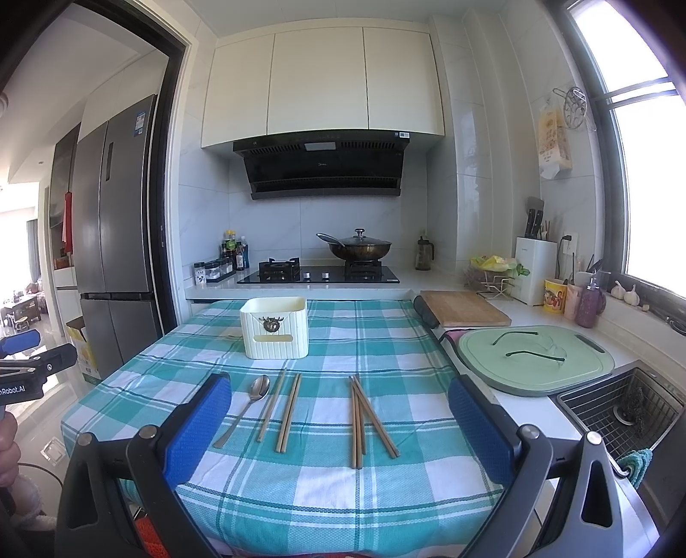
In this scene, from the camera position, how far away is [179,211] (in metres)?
1.005

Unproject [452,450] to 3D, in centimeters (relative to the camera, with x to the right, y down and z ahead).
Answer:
(17.1, 23.0, 32.0)

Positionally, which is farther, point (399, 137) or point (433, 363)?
point (399, 137)

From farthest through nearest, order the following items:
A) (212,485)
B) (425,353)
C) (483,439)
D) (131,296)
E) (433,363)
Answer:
(131,296)
(425,353)
(433,363)
(212,485)
(483,439)

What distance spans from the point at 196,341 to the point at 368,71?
1.406 metres

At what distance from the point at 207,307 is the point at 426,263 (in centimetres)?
115.7

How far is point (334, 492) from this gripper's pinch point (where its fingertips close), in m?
0.254

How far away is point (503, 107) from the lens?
2.421 feet

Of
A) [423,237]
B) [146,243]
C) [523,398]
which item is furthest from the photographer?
[423,237]

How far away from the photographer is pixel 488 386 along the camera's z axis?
0.380 metres

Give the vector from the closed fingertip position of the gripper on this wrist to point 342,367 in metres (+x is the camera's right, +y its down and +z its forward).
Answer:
(0.008, 0.125, 0.459)

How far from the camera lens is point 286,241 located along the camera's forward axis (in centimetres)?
158.1

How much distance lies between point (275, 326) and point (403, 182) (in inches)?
49.60

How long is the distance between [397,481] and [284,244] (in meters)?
1.480

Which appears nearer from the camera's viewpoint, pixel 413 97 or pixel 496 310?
pixel 496 310

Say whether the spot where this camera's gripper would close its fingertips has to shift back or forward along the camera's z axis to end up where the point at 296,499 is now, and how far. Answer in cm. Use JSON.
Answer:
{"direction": "forward", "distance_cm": 12.6}

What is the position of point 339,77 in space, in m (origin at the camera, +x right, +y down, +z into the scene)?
(0.005, -1.087, 0.970)

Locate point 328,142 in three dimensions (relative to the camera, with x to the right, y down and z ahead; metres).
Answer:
(-0.049, -0.753, 1.130)

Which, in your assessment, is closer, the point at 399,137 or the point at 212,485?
the point at 212,485

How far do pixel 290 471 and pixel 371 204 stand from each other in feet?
4.785

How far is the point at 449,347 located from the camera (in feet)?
1.897

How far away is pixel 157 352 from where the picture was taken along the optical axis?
2.016ft

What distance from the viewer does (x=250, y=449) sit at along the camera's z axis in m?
0.338

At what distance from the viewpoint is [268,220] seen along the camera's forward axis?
60.93 inches

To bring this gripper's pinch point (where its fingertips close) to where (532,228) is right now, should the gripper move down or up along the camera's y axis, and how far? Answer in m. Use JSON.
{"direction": "up", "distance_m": 0.288}

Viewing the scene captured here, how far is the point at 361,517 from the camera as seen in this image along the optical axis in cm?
23.0

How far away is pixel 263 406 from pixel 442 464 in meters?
0.325
